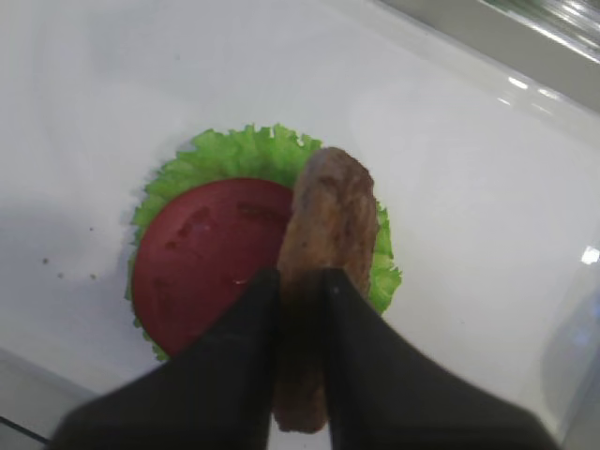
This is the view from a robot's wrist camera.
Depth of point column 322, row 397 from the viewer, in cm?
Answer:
~12.9 cm.
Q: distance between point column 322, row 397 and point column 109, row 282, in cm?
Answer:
~12.7 cm.
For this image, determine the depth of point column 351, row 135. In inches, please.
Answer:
~8.6 in.
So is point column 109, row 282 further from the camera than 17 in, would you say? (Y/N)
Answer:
N.
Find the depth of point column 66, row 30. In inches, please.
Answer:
~8.4 in.
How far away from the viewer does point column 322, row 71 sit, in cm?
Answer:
~21.8 cm.
